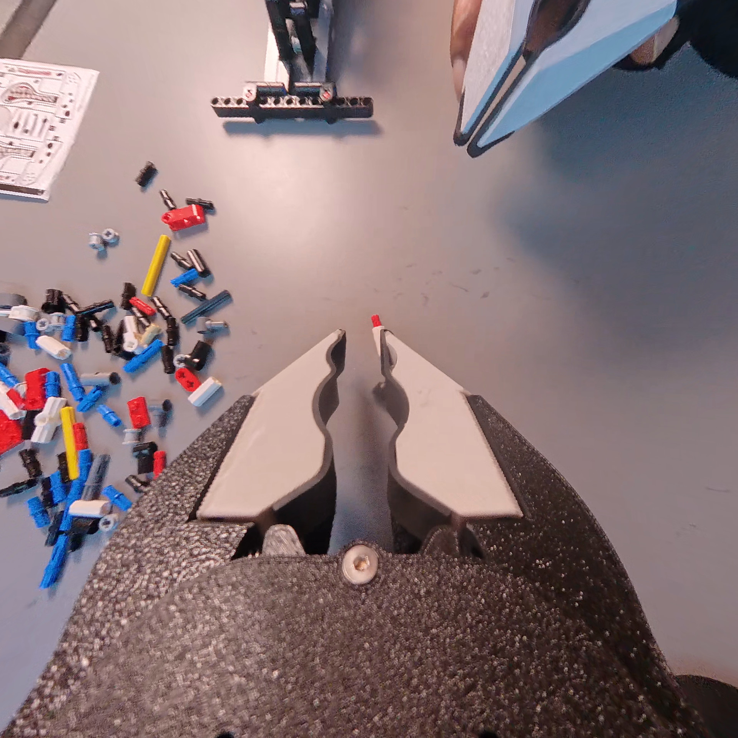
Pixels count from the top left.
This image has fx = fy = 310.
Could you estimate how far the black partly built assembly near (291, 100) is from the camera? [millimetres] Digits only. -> 193
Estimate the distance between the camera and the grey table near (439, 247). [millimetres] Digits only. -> 179
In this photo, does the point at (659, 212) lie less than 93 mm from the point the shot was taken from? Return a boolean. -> false
